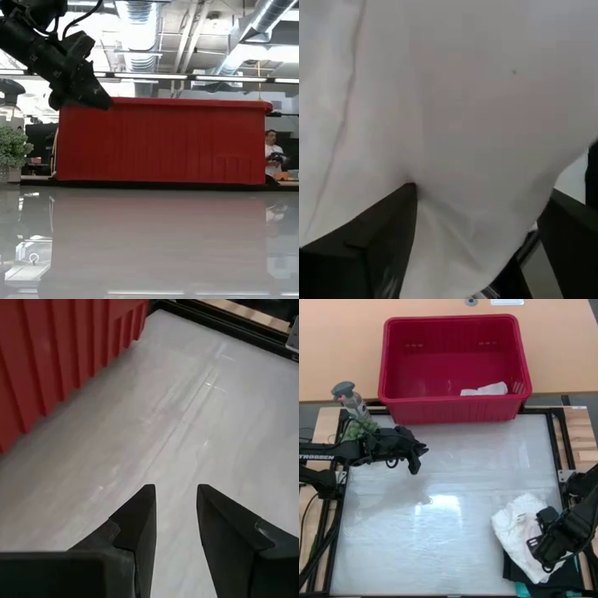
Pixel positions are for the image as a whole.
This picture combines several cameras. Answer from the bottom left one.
Which of these is closer to the viewer: the spot at pixel <277, 375> or the spot at pixel <105, 513>? spot at pixel <105, 513>
Compare the spot at pixel <27, 457> with the spot at pixel <215, 390>: which one is closer to the camera? spot at pixel <27, 457>
If you measured straight from the spot at pixel <277, 375> to the spot at pixel <49, 318> with a ruler, what would you get, in inches? Leave out the unit. 16.2
What is the depth value of the spot at pixel <49, 318>, in inches? Leave out the unit. 8.9
Work out how far the spot at pixel <8, 387> is from the camera's viewpoint. Answer in inches. Leave out the unit. 8.7
Give me the depth of the spot at pixel <249, 383>. Answer in inches. Leave out the unit. 17.9
